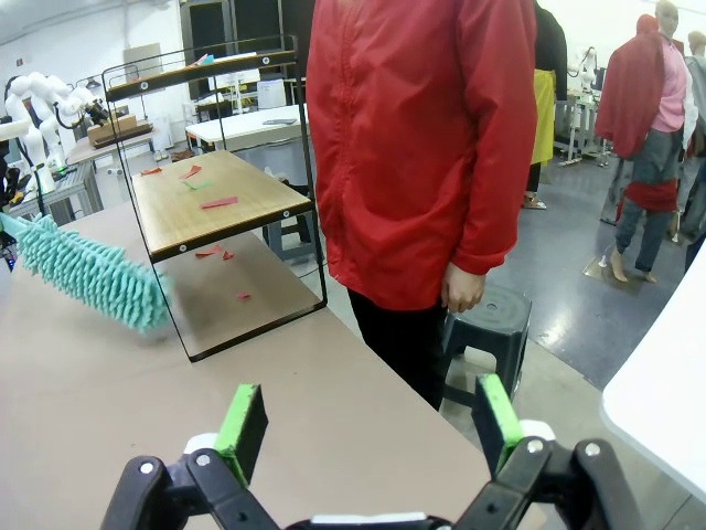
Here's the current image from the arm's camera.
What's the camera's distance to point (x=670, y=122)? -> 1.441 m.
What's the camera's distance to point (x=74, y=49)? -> 3.920 m.
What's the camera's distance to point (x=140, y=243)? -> 0.792 m.
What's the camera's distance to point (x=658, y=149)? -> 1.553 m.
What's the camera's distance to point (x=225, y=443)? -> 0.103 m.
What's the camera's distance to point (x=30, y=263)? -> 0.462 m.
